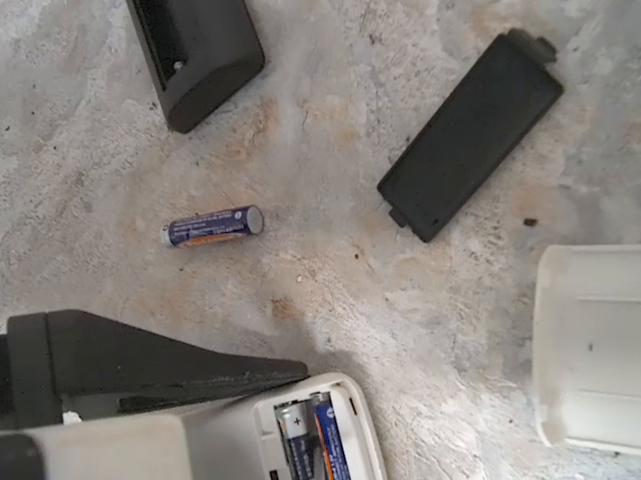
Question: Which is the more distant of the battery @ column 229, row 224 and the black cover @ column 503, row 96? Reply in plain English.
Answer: In terms of distance to the camera, between the battery @ column 229, row 224 and the black cover @ column 503, row 96 the larger belongs to the battery.

